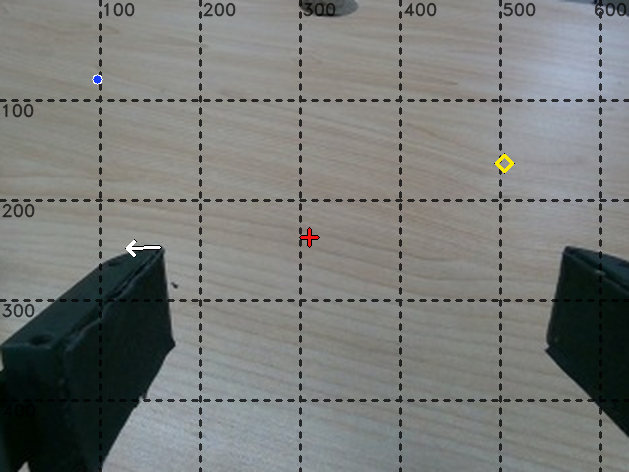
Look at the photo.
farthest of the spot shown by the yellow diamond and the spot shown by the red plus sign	the spot shown by the yellow diamond
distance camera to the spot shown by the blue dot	278 millimetres
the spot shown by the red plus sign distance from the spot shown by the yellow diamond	115 millimetres
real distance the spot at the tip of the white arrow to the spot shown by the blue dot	151 millimetres
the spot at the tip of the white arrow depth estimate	186 millimetres
